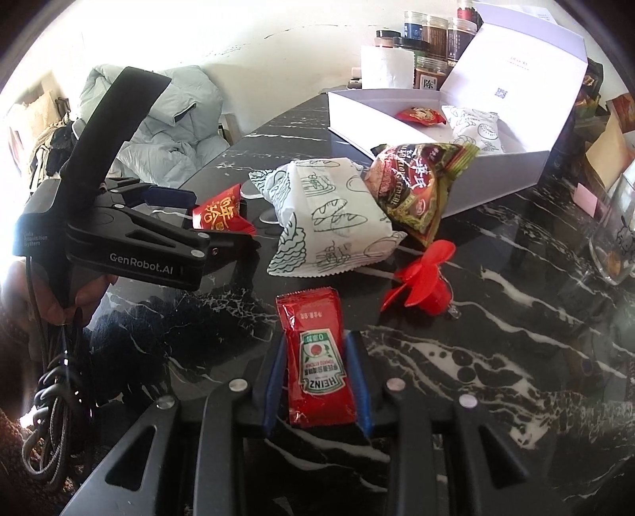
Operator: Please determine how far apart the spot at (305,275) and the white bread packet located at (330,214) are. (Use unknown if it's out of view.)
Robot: approximately 3.7 cm
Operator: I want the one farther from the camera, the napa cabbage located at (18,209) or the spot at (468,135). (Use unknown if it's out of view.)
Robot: unknown
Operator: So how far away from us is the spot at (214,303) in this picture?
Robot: approximately 15.6 cm
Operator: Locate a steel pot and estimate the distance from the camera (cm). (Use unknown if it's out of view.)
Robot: unknown
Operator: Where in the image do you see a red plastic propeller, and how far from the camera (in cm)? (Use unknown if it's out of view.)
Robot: (425,282), 11.1 cm
